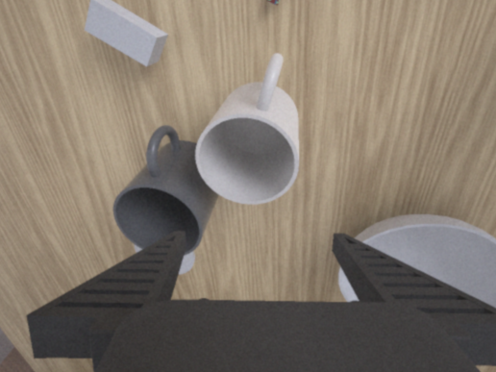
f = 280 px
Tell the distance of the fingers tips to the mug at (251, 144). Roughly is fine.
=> about 19 cm
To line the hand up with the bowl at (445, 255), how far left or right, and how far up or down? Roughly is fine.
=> 23 cm to the right, then 12 cm down
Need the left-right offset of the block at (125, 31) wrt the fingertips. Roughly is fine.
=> 11 cm to the left
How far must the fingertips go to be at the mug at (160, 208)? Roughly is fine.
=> about 24 cm
